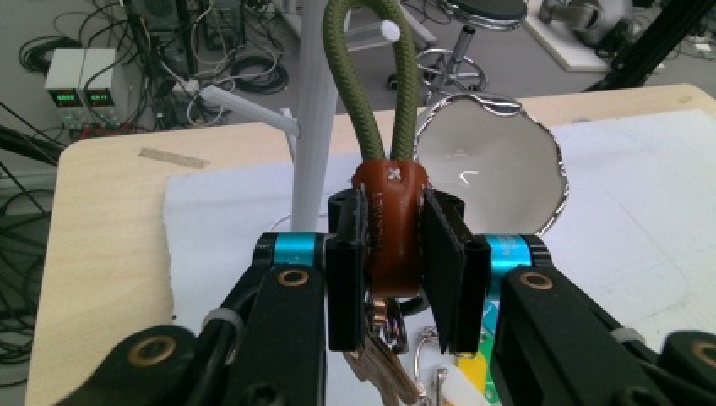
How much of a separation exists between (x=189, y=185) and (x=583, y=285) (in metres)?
0.372

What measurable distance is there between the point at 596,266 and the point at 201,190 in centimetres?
38.1

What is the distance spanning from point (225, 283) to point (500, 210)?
0.241 metres

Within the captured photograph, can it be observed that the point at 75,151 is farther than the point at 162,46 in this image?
No

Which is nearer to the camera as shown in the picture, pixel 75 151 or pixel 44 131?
pixel 75 151

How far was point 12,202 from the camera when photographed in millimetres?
922

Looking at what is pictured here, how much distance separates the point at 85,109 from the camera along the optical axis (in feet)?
3.570

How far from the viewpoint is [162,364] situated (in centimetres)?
5.3

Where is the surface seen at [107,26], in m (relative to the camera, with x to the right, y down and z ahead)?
(-1.036, -0.729, 1.499)

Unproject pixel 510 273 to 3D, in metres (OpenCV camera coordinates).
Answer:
(0.030, 0.014, 0.073)

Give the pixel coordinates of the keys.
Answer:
(384, 362)

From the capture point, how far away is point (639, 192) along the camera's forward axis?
43.6 centimetres

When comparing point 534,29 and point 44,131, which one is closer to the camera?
point 44,131

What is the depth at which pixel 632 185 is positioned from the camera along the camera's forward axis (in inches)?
17.36

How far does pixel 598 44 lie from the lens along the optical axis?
207.9cm

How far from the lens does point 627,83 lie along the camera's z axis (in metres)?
1.314

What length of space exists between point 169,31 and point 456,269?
1.479 m

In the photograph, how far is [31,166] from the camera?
989 mm
